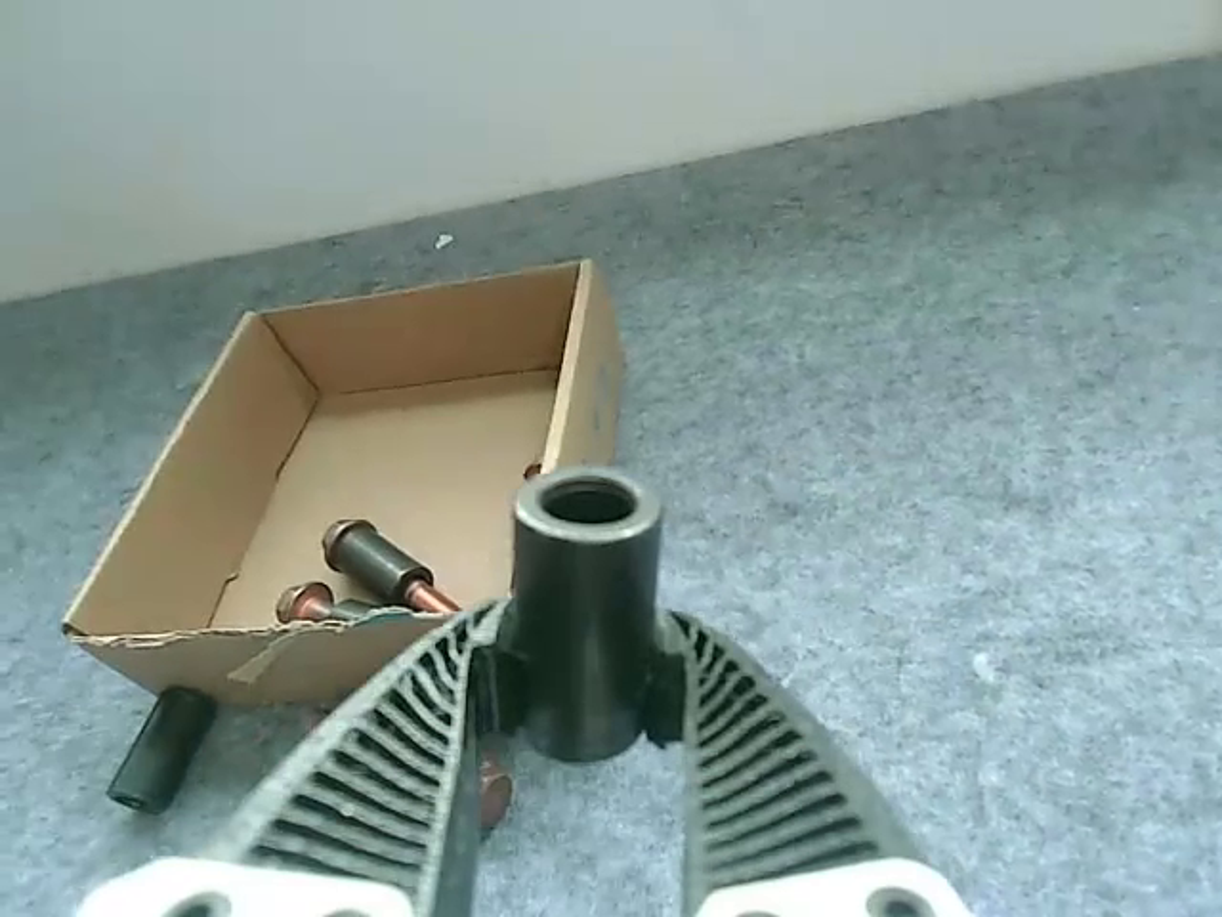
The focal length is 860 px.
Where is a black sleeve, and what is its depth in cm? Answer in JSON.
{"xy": [583, 612], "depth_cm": 9.9}
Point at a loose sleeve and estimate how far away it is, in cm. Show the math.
Location: (159, 751)
Edges: (138, 736), (189, 762)
Size in the image = sqrt((189 - 138)**2 + (762 - 736)**2) = 57 px
Actual size ~ 1.8 cm
Distance = focal length * actual size / size in the image = 860 * 1.8 / 57 = 27.2 cm
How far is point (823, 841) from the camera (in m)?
0.081
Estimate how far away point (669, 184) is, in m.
0.448
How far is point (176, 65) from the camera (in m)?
0.433
